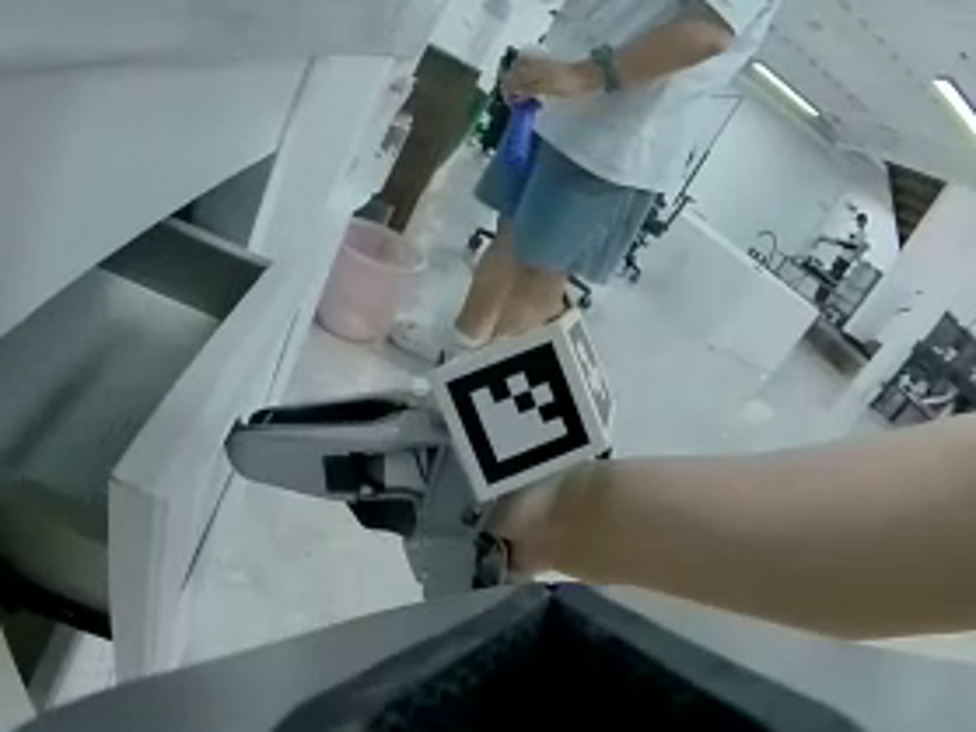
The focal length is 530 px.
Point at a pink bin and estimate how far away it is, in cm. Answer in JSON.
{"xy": [379, 267], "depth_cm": 126.5}
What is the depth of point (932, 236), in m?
5.363
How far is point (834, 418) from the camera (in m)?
3.984
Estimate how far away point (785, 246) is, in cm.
573.9
